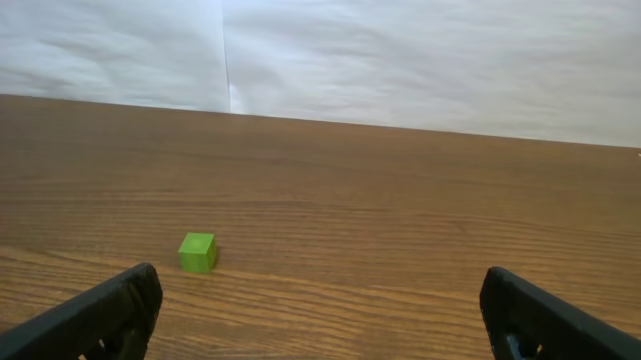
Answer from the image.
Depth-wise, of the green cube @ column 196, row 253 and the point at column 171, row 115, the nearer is the green cube @ column 196, row 253.
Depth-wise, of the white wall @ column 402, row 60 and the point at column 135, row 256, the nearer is the point at column 135, row 256.
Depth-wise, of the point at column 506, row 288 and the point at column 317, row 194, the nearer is the point at column 506, row 288.
